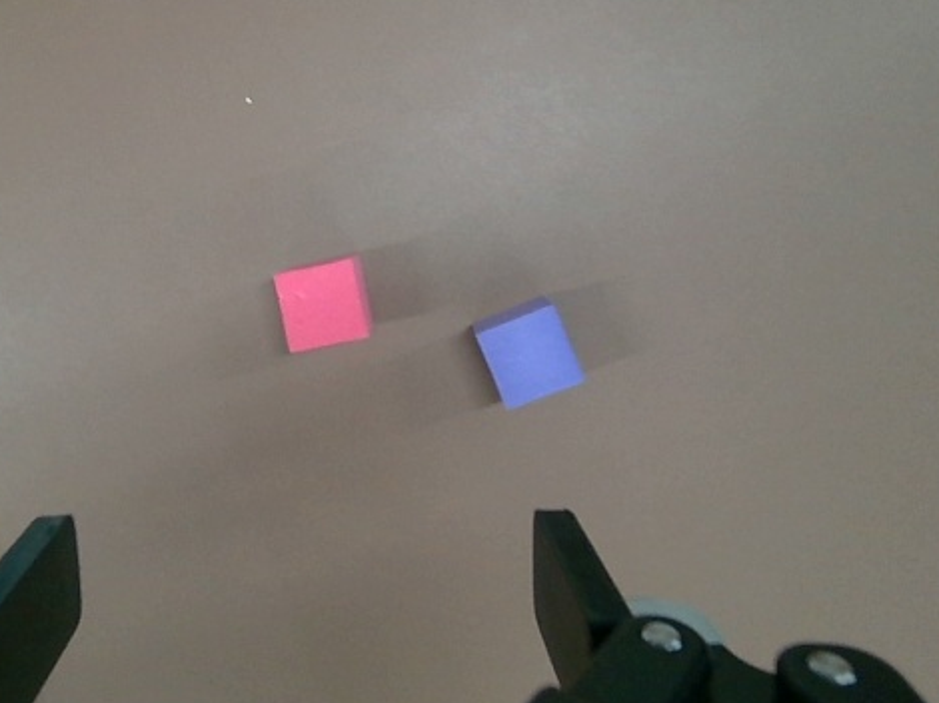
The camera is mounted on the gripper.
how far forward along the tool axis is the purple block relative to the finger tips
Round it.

I'd say 38cm.

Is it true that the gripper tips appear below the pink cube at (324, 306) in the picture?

Yes.

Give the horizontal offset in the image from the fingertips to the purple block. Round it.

Just about 13cm to the right.

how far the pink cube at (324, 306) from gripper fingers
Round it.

40cm away.

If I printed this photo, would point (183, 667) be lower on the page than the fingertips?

Yes.

